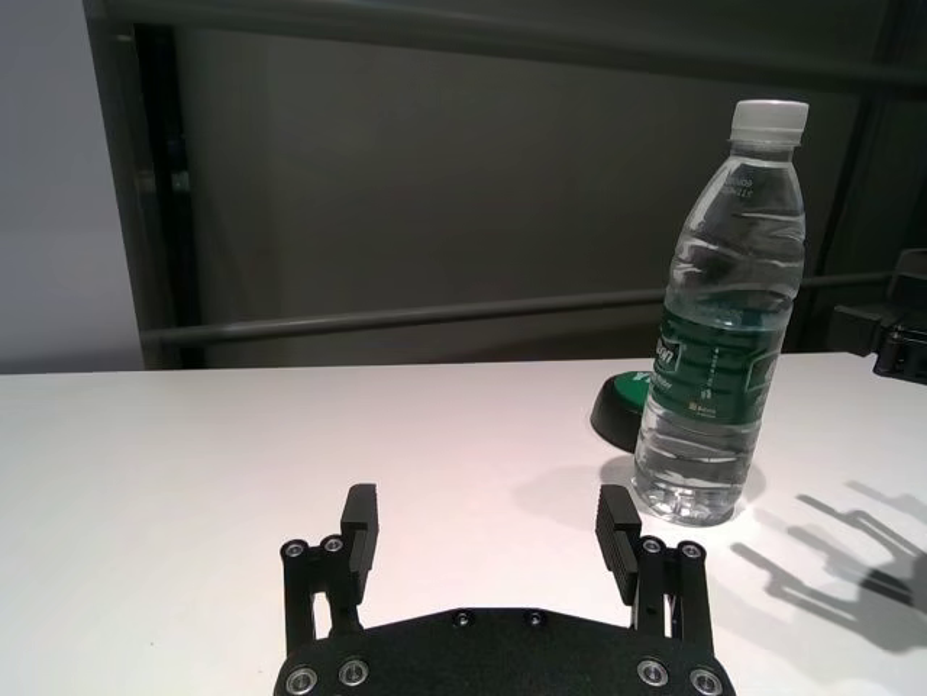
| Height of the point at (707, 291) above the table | 0.13 meters |
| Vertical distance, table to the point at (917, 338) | 0.13 meters |
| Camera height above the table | 0.20 meters |
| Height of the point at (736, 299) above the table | 0.13 meters |
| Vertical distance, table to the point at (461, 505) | 0.00 meters |
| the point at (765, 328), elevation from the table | 0.12 meters |
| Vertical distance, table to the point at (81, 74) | 0.22 meters |
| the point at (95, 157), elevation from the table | 0.16 meters |
